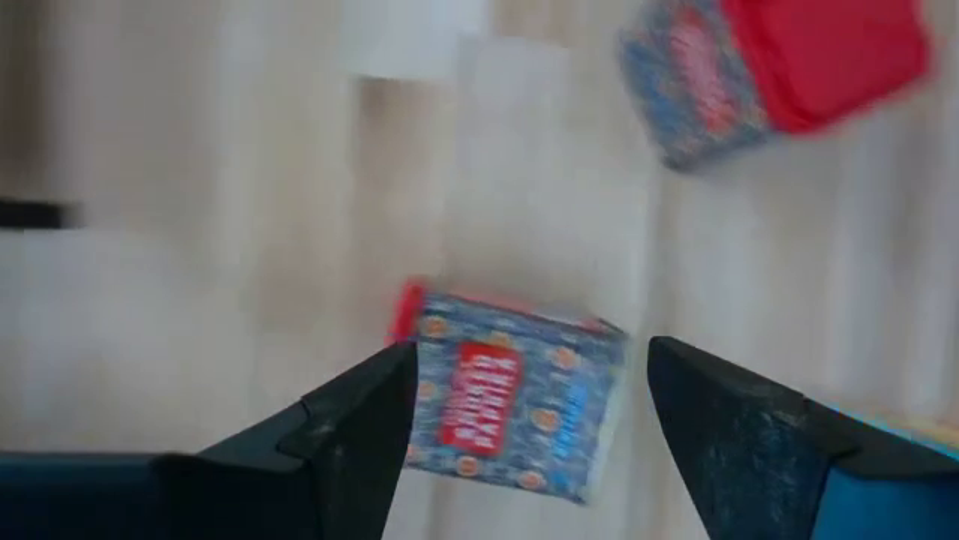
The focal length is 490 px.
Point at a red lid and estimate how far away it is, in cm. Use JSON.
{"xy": [833, 51], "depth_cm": 12.9}
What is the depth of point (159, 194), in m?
0.20
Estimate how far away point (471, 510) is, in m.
0.22
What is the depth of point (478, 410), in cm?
16.8
